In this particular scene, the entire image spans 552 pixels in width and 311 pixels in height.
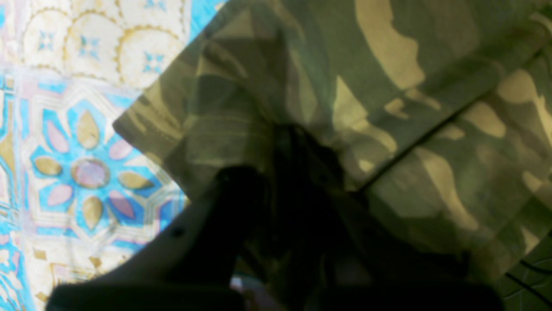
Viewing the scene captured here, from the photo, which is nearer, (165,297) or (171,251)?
(165,297)

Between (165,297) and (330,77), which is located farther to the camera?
(330,77)

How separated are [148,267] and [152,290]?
17 millimetres

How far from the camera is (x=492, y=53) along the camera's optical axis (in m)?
0.11

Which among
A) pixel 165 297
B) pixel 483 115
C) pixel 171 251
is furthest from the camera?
pixel 483 115

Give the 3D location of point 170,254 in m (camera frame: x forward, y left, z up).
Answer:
(0.059, 0.028, -0.024)

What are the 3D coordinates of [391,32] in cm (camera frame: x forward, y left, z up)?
(10.6, -5.1, 5.7)

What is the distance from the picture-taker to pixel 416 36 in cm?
10.6

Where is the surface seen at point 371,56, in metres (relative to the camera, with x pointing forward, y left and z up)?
(0.106, -0.041, 0.046)

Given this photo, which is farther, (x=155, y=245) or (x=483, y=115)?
(x=483, y=115)

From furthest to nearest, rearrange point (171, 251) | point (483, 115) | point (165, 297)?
point (483, 115)
point (171, 251)
point (165, 297)

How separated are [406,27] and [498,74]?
0.152ft

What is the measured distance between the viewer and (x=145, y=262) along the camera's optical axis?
0.184 ft

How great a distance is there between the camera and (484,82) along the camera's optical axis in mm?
103

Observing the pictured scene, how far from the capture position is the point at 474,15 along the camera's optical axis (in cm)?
10.4

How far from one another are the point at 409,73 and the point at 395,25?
2.3 centimetres

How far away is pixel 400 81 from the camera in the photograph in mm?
104

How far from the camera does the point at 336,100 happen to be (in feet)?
0.34

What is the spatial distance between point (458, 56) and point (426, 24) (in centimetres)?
2.1

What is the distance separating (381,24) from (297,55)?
41 mm

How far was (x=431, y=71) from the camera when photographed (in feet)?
0.34

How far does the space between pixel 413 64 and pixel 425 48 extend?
0.01m

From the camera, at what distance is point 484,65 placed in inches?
4.12
